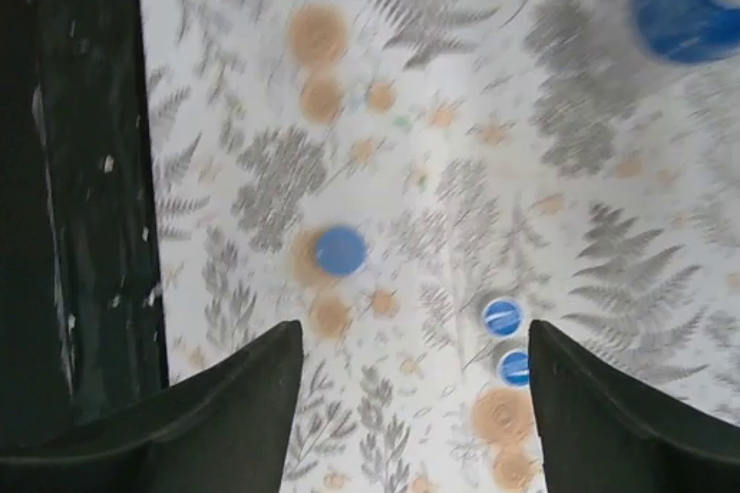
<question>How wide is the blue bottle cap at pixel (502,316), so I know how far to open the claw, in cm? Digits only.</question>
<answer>2.7</answer>
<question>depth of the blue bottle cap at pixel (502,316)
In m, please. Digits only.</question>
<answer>0.378</answer>
